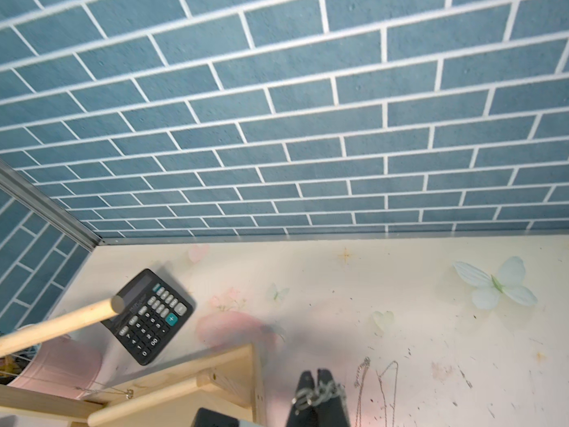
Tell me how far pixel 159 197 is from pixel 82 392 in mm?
353

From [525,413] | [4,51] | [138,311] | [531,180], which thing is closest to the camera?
[525,413]

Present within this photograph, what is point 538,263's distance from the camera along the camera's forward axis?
41.4 cm

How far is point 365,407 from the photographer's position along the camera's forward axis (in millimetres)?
368

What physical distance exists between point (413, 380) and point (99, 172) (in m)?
0.669

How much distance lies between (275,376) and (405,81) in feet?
1.443

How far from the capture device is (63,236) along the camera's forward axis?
2.447 ft

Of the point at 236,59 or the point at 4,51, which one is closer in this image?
the point at 236,59

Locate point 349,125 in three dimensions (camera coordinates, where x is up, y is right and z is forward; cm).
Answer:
(11.9, 9.7, 39.8)

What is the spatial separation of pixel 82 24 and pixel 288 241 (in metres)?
0.435

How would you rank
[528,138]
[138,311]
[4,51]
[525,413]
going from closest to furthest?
[525,413]
[528,138]
[4,51]
[138,311]

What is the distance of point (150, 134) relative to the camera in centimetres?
48.7

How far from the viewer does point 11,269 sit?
2.127ft

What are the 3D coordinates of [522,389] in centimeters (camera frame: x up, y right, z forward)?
(-21.8, 31.6, 32.5)

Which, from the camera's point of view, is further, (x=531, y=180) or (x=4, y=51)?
(x=4, y=51)

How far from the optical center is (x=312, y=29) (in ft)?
1.053

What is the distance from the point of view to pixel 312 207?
1.779ft

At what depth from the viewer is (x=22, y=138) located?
0.559 metres

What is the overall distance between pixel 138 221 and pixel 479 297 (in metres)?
0.735

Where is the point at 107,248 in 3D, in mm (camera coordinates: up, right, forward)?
(-85, -444, 736)

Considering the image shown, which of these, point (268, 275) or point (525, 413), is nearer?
point (525, 413)

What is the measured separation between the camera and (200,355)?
48.8 centimetres

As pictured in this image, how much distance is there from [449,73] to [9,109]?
26.97 inches
